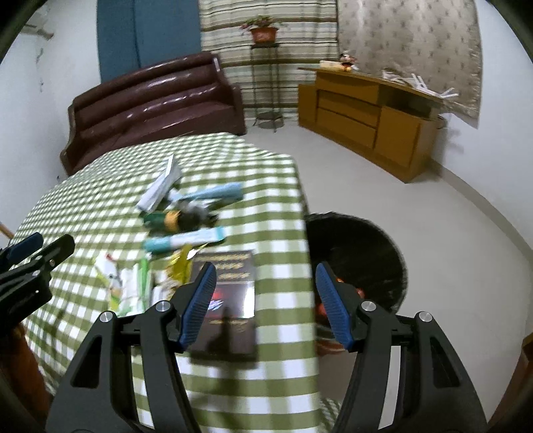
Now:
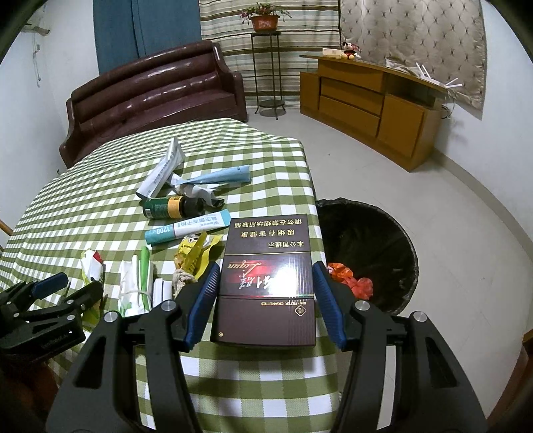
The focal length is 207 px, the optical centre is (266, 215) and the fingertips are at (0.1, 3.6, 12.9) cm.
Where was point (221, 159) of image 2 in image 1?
[216, 175]
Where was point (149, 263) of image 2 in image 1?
[148, 272]
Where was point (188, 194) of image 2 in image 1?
[184, 209]
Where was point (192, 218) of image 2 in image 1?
[188, 232]
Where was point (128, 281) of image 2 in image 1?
[129, 287]
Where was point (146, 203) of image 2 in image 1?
[145, 217]
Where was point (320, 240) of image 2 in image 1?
[307, 253]
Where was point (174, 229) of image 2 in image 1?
[172, 242]
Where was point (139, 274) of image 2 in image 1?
[139, 281]
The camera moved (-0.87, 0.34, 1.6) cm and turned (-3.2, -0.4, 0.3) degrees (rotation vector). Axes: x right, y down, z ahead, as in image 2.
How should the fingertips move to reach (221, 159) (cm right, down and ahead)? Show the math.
Same point in image 1: (216, 175)
Lens distortion: small
With the camera's turn undone = (216, 175) rotated by (3.2, 0.4, -0.3) degrees = (217, 163)
Parallax in x = 217 - 221 = -4 px, too small to triangulate
Depth ~ 27.5 cm
Right of the camera ~ -6.3 cm
Down from the camera ~ -7.8 cm
From the fingertips = (right, down, depth) - fingertips = (-6.3, -7.8, 27.5) - (0.1, 3.6, 12.9) = (-6.4, -11.4, 14.6) cm
If I closed now, would that point be between the fingertips? no
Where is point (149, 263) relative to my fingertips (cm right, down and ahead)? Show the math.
Same point in image 1: (148, 272)
Lens distortion: too large to triangulate
Depth ~ 14.6 cm
Right of the camera ~ -9.6 cm
Down from the camera ~ 3.9 cm
From the fingertips = (right, down, depth) - fingertips = (-9.6, 3.9, 14.6) - (0.1, 3.6, 12.9) = (-9.7, 0.3, 1.7) cm
If I closed now, would that point be between the fingertips? no
